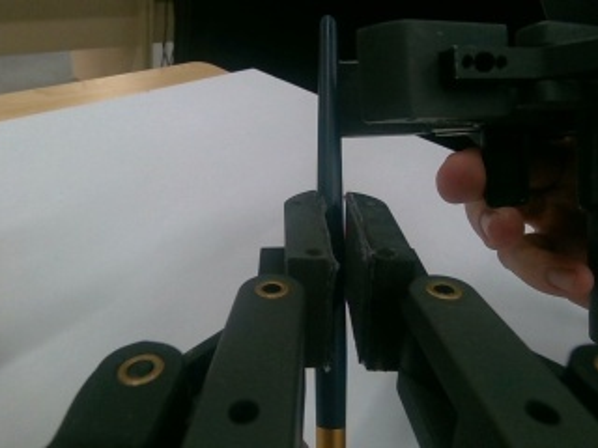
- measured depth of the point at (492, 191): 6 in.
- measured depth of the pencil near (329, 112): 4 in.
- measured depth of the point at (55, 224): 10 in.
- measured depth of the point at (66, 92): 18 in.
